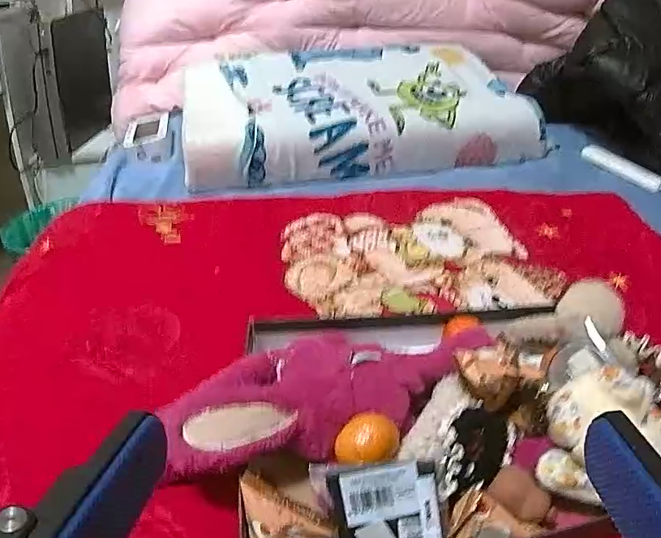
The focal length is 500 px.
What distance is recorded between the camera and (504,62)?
3.382ft

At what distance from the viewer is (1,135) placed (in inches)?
47.30

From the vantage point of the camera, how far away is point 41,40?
93.3cm

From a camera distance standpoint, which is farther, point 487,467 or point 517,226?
point 517,226

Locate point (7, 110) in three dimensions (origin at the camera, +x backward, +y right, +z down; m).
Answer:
(-0.993, -0.805, -0.382)

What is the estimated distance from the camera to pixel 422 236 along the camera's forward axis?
592mm

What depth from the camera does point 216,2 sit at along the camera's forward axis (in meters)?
0.99

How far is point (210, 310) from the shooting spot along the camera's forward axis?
0.48 m

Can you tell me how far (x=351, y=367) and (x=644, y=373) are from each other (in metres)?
0.24

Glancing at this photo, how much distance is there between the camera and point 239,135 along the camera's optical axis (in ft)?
2.24

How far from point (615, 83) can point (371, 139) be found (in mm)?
465

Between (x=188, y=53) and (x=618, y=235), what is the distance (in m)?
0.92

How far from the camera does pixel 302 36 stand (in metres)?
1.01

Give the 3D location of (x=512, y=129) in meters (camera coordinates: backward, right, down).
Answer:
(-0.777, 0.304, -0.237)

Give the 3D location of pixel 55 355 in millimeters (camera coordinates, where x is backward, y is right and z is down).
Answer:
(-413, -261, 81)

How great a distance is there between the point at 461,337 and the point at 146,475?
302 mm

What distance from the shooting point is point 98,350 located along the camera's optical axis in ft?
1.39

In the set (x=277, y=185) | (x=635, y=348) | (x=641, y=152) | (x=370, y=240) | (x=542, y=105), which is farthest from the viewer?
(x=542, y=105)

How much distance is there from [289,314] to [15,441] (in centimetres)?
28.1

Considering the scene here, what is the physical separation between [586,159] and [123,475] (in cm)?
94.1

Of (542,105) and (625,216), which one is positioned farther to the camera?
(542,105)

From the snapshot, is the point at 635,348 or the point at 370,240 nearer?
the point at 635,348

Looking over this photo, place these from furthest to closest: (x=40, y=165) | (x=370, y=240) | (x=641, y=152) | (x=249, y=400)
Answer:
(x=40, y=165)
(x=641, y=152)
(x=370, y=240)
(x=249, y=400)
